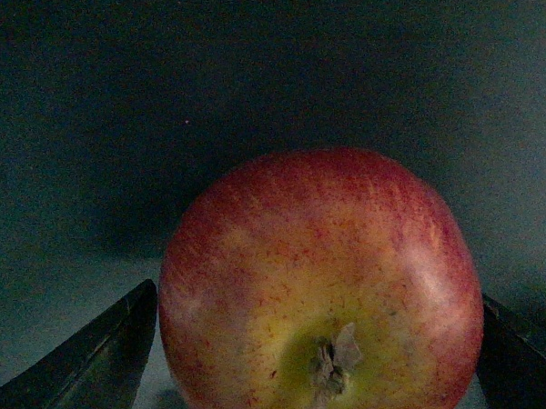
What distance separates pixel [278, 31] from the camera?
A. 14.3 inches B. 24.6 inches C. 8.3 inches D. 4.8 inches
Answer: D.
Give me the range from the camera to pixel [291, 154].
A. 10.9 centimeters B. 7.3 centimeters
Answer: B.
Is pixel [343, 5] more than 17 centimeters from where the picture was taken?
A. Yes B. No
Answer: B.
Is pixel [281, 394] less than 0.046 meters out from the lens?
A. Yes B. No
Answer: B.
